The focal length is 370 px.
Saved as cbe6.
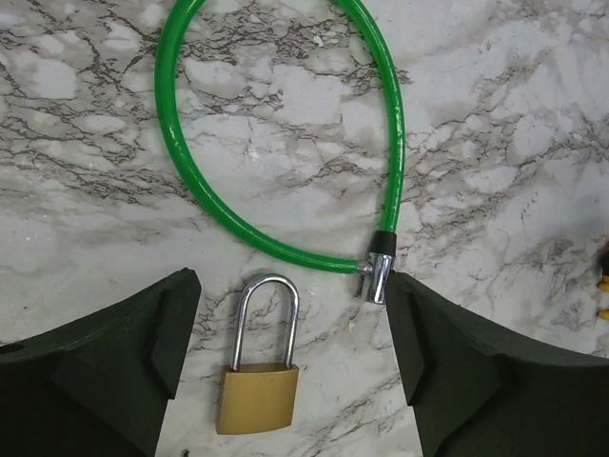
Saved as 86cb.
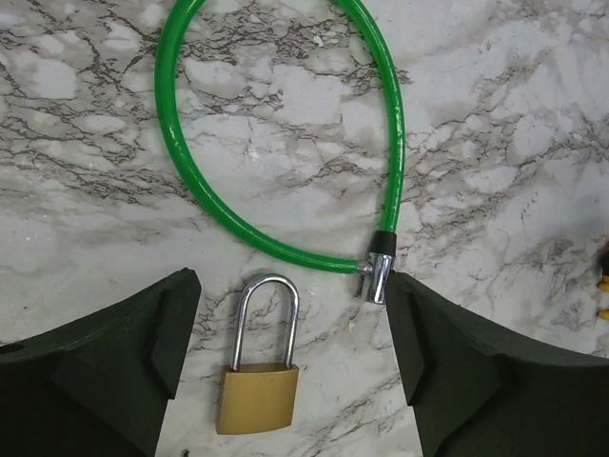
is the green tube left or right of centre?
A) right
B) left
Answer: B) left
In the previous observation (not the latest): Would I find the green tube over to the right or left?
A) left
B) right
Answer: A) left
